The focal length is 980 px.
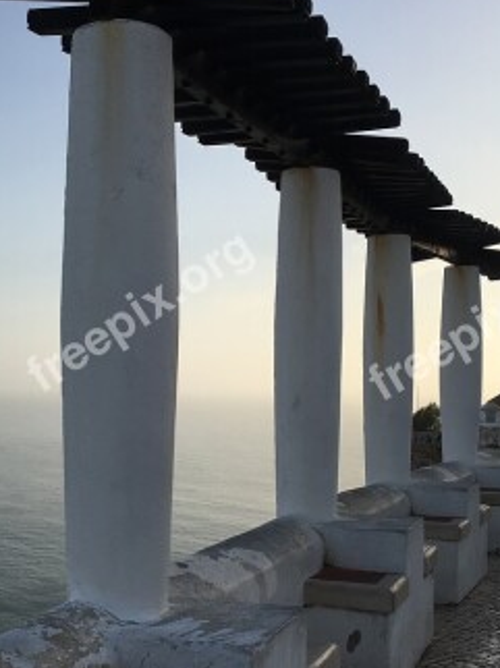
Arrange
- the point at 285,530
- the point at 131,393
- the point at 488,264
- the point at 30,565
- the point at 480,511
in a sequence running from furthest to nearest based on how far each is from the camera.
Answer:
1. the point at 30,565
2. the point at 488,264
3. the point at 480,511
4. the point at 285,530
5. the point at 131,393

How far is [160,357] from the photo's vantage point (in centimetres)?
412

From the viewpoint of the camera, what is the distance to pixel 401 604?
19.4 feet

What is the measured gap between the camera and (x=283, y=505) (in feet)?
22.0

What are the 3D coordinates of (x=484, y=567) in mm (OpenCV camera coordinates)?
(2264, 2259, 9475)

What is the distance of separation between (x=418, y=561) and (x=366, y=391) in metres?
2.75

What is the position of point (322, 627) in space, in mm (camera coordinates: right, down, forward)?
(435, 1758, 5792)

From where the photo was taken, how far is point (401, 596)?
5885 mm

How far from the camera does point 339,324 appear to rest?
21.9ft

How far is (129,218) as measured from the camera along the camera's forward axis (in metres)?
4.06

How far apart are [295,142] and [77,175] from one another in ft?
8.09

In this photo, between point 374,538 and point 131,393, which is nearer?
point 131,393

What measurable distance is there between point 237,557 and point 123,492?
1459mm

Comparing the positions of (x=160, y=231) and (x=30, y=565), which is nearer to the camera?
(x=160, y=231)

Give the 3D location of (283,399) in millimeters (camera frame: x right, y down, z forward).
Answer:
(224, 447, 6669)

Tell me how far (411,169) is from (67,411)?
161 inches

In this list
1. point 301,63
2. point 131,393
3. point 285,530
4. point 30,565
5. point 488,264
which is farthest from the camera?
point 30,565

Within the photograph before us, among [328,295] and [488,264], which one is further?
[488,264]

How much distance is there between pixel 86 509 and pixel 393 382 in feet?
17.5

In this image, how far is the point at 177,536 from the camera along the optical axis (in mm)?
56448

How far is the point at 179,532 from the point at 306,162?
53.5m

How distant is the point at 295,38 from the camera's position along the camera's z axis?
4.73 metres

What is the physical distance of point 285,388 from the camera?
6642 mm
